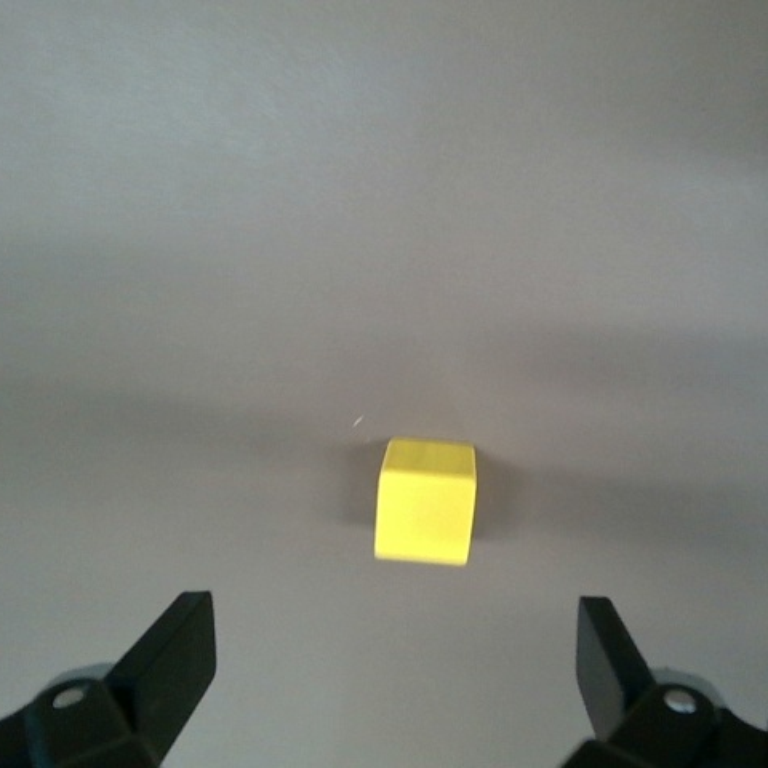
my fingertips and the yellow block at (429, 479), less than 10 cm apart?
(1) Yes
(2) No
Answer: 2
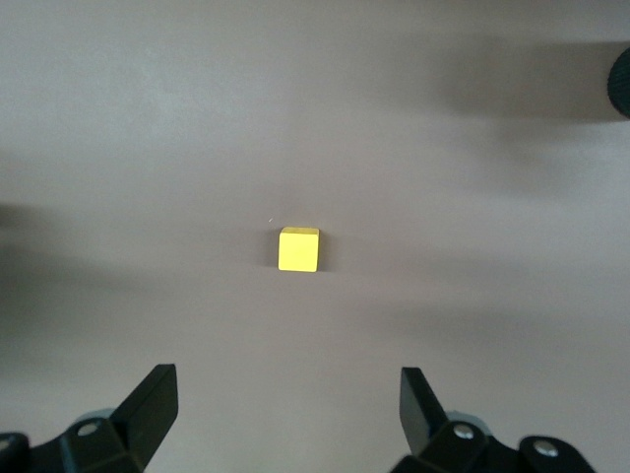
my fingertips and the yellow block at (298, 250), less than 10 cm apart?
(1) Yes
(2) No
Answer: 2
